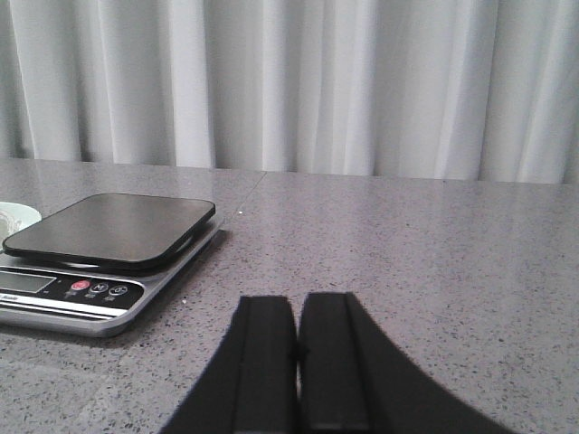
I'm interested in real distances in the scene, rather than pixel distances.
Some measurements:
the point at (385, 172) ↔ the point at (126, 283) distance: 50 centimeters
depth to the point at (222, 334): 30 centimeters
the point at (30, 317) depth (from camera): 29 centimeters
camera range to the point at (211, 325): 31 centimeters
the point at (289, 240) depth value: 46 centimeters
